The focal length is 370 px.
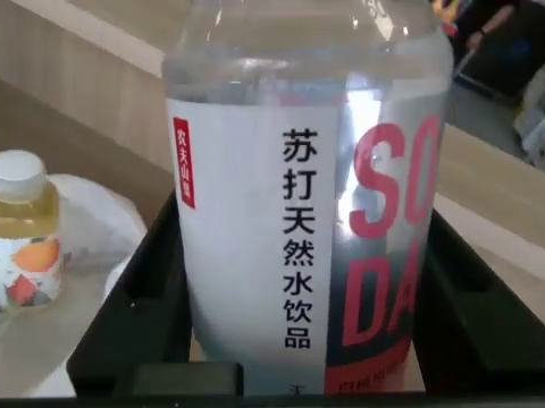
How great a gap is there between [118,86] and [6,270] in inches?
12.84

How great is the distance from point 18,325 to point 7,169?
0.180 meters

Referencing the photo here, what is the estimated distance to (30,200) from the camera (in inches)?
11.31

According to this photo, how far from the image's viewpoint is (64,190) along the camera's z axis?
0.372 m

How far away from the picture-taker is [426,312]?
9.0 centimetres

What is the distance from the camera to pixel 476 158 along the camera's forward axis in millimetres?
357

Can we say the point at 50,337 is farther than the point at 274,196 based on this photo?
Yes

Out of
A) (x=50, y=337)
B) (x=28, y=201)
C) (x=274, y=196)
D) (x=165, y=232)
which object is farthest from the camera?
(x=50, y=337)

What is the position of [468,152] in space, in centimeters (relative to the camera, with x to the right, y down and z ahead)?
(18.8, -5.0, 36.1)

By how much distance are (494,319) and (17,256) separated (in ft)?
1.141

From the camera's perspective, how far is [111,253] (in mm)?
408

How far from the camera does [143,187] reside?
0.541 metres

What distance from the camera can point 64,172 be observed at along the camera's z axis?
51.1 cm

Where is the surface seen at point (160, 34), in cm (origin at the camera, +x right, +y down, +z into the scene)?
(-9.9, -15.0, 31.9)

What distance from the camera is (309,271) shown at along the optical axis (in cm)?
7.0

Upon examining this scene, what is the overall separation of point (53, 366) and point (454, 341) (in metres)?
0.380

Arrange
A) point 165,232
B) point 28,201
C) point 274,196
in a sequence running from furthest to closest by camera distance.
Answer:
1. point 28,201
2. point 165,232
3. point 274,196

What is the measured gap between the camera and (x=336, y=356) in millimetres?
80

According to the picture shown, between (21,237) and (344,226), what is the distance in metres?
0.314

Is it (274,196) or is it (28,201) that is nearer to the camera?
(274,196)

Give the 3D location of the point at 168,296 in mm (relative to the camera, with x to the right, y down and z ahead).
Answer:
(-23, 20, 80)

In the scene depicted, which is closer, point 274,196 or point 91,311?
point 274,196

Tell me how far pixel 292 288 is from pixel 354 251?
1.4cm
